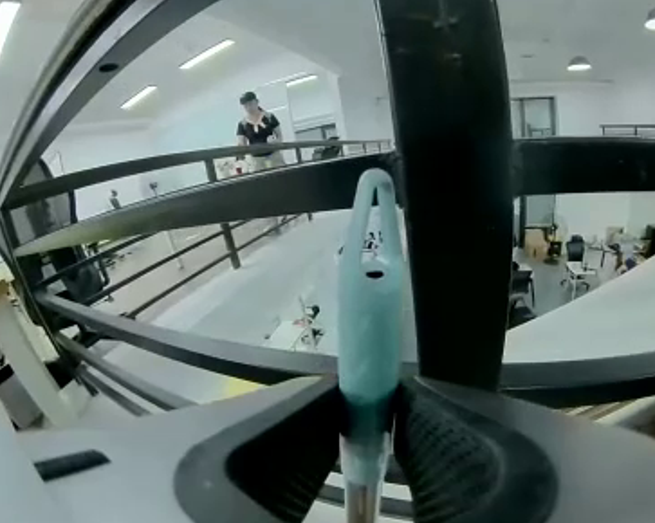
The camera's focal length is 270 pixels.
The black railing post near (441, 98) is it farther from camera than the point at (213, 321)? Write 1 for yes and 0 for no. 0
Is the gap between the camera and the teal handle near (372, 278) smaller than 0.04 m? Write 1 for yes and 0 for no. 0
How far are the teal handle near (372, 278) and the black railing post near (441, 98) from each other? Answer in a sentence. That's roughly 0.099 m.
For this image, determine the depth of the point at (289, 374). Answer in a sentence. I'd estimate 0.249 m.
Taking the point at (356, 307) as the reference, how far behind it is the point at (551, 397) in depth? Tell me briefly. 0.074 m behind.
How much further away from here is the point at (399, 65) than the point at (352, 303)? Answer in a sentence. My estimate is 0.025 m.
What's the range from the camera to the point at (421, 137)? Answer in a sentence. The depth is 0.126 m.
